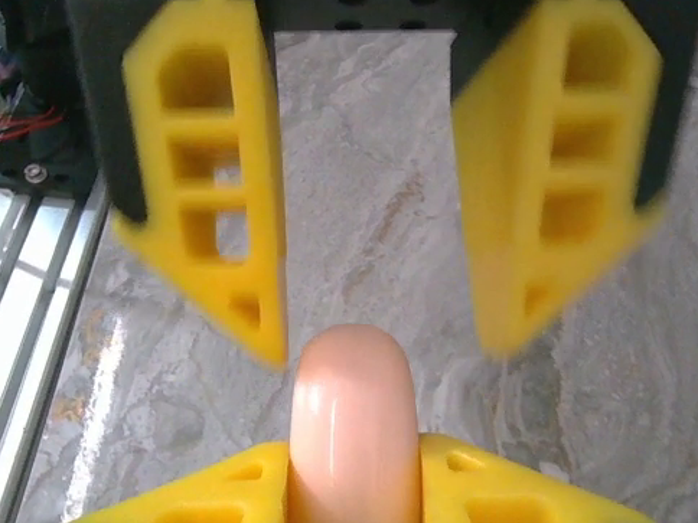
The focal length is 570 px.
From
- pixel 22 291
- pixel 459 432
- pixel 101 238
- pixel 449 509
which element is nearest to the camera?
pixel 449 509

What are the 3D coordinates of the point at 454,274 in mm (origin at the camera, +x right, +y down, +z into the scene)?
(73, 9, 389)

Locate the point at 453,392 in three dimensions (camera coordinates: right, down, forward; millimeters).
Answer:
(64, 81, 347)

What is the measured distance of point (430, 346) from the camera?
1.184 feet

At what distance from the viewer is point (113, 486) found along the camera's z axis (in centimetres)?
30.5

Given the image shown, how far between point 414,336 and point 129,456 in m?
0.18

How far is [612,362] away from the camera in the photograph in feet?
1.21

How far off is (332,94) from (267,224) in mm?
397

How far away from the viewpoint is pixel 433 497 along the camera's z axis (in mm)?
71

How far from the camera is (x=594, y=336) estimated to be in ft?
1.23

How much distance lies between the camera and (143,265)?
14.71 inches

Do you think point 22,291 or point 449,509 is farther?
point 22,291

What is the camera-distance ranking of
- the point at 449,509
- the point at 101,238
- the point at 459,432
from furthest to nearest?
the point at 101,238 > the point at 459,432 > the point at 449,509

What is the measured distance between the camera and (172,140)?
0.277ft

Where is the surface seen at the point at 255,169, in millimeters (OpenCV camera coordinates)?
(-14, -14, 86)

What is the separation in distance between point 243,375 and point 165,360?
0.05 m

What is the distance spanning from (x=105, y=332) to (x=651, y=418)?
1.129ft

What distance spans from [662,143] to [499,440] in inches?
11.08

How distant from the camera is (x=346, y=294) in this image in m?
0.37

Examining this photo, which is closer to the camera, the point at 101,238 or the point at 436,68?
the point at 101,238

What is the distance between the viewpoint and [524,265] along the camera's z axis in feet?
0.30

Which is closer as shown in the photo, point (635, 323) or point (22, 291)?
point (22, 291)

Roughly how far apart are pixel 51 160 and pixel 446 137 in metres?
0.30
